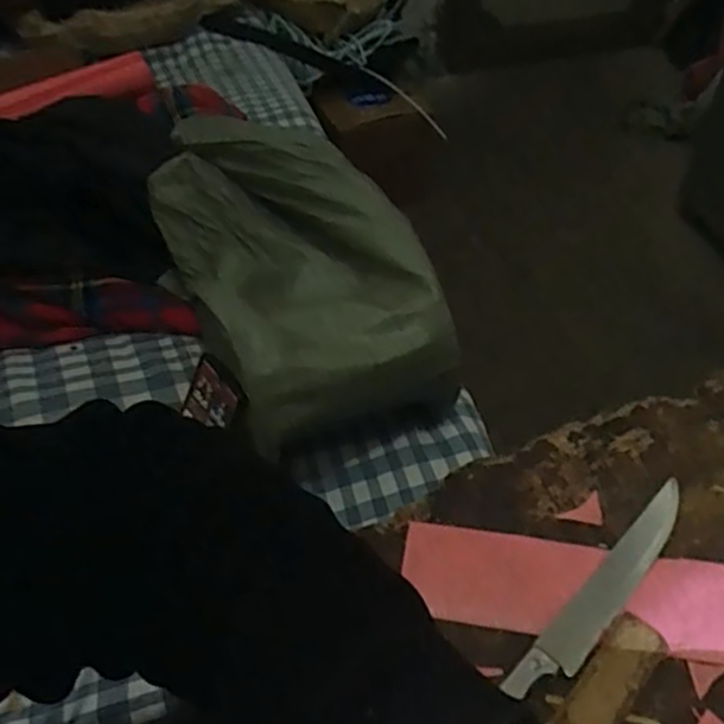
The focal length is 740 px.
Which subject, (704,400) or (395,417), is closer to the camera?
(704,400)

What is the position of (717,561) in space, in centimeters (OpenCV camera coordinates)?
(25.7, 14.5, 53.5)

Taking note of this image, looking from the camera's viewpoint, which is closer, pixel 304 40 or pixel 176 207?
pixel 176 207

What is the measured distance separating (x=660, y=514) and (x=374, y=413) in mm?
321

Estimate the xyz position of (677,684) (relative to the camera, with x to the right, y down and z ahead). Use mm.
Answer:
(203, 208, 476)

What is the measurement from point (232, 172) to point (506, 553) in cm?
60.5

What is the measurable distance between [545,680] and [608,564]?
103 millimetres

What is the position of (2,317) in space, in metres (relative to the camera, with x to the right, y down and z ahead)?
(-0.479, -0.059, 0.986)

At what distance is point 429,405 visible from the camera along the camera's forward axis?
820 mm

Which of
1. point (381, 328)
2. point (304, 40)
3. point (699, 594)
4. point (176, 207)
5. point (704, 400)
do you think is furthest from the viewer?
point (304, 40)

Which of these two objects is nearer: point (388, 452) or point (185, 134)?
point (388, 452)

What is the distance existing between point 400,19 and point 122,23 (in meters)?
0.709

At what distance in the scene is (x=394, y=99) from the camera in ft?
5.820

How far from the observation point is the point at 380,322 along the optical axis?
0.761 meters

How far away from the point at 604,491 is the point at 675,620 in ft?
0.350

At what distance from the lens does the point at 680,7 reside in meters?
2.239

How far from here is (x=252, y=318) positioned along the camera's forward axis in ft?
2.374

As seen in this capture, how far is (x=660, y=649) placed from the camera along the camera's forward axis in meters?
0.489

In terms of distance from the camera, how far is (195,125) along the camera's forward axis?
1019mm

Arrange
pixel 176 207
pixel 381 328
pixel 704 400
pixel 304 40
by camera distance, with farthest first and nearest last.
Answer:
pixel 304 40 → pixel 176 207 → pixel 381 328 → pixel 704 400

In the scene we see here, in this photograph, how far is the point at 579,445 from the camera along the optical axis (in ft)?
1.985

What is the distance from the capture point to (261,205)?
2.980 feet

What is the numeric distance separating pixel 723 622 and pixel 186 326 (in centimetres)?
69.9
